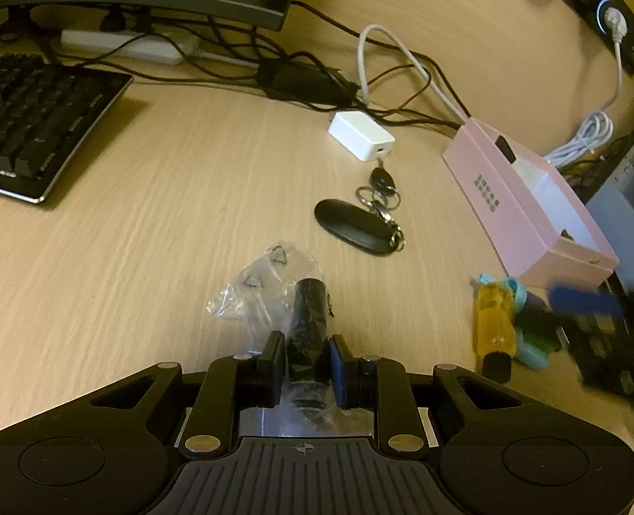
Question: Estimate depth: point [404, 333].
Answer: 8.4 in

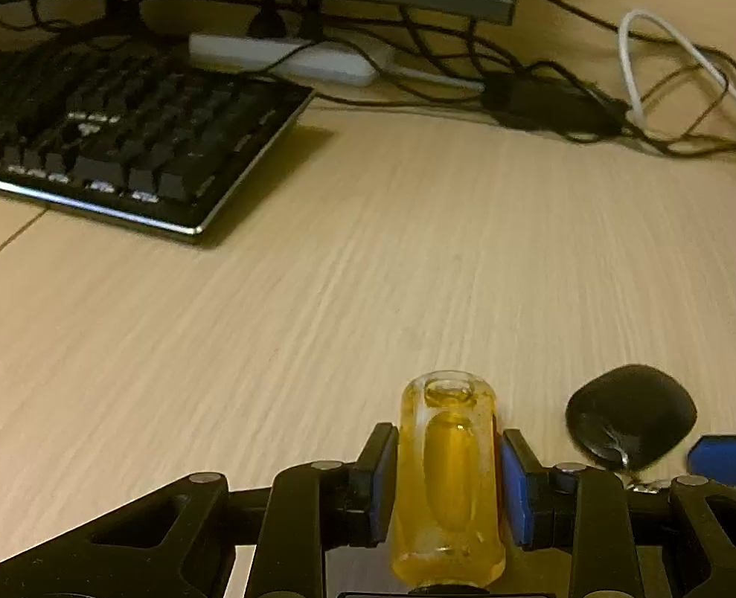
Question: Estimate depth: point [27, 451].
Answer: 6.4 in

